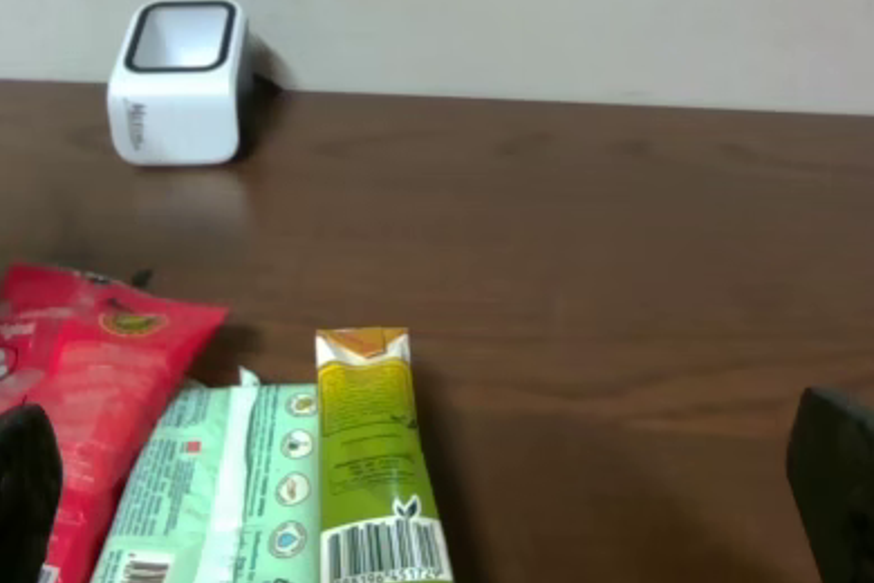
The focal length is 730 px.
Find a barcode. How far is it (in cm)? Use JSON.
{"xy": [379, 550], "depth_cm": 19.9}
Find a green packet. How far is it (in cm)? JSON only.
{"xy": [216, 521], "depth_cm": 24.8}
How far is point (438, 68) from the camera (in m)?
0.613
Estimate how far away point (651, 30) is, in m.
0.575
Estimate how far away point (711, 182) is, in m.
0.493
